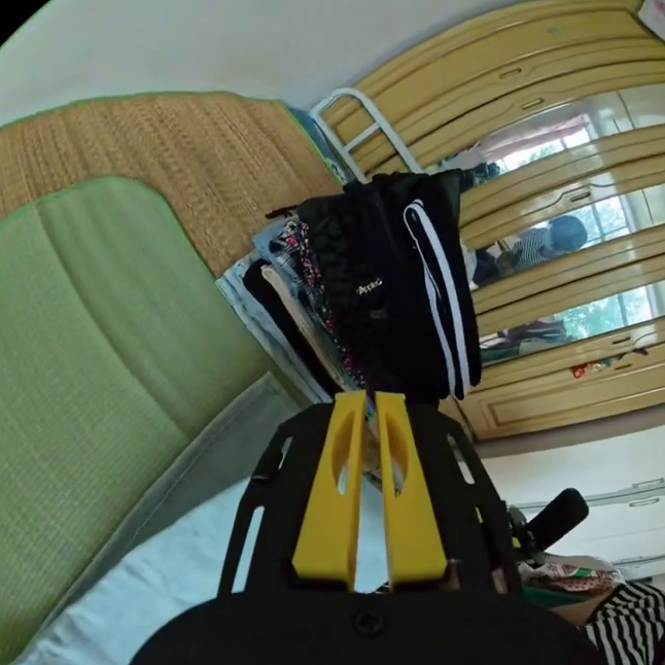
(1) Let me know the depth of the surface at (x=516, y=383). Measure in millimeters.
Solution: Around 1512 millimeters
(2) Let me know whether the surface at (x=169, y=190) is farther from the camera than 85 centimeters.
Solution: Nope
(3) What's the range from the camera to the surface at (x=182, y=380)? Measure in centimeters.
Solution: Around 45.1 centimeters
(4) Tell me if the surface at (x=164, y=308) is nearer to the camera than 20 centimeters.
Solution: Nope
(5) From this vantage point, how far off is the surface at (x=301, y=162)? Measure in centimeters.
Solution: Around 98.7 centimeters
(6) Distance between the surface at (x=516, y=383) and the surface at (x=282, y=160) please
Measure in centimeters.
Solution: Around 165.4 centimeters
